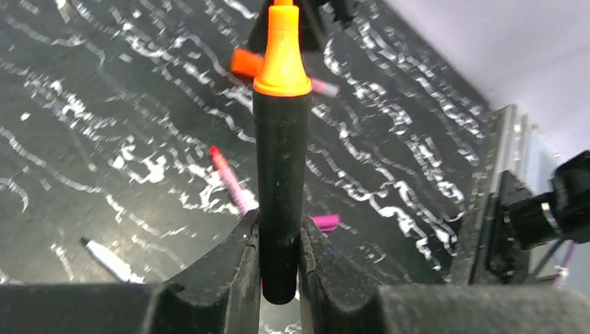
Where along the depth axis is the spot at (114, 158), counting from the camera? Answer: approximately 29.0 cm
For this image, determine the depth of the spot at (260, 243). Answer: approximately 11.9 cm
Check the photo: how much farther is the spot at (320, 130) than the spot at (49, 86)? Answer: approximately 13.3 cm
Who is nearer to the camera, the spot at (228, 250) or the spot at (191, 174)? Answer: the spot at (228, 250)
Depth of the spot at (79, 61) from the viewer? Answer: approximately 31.1 cm
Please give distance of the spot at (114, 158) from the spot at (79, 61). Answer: approximately 9.6 cm
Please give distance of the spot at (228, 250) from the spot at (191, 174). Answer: approximately 23.1 cm
